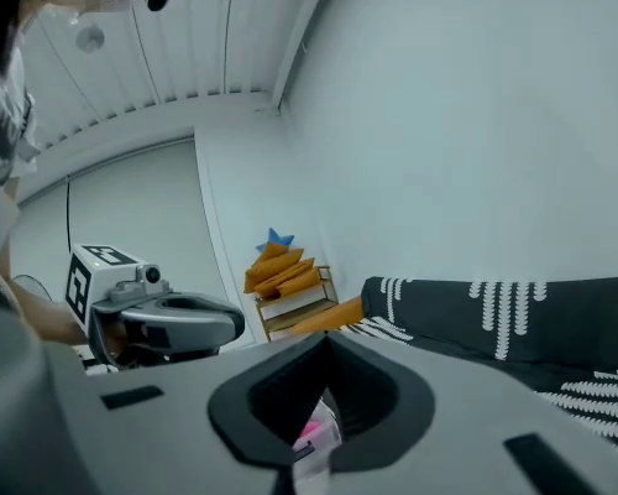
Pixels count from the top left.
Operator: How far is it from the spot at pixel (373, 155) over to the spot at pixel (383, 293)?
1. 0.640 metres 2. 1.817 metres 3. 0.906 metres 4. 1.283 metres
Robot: 3
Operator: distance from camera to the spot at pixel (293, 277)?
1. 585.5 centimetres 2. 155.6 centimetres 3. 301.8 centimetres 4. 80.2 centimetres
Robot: 2
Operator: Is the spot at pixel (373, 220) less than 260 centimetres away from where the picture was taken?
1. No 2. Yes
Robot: 2
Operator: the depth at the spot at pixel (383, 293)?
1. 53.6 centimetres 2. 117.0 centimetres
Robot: 2
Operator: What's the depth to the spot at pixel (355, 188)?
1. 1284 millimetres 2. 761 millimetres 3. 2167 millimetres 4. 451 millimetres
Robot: 1
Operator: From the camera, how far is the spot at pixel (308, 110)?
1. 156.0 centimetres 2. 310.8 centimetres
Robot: 1
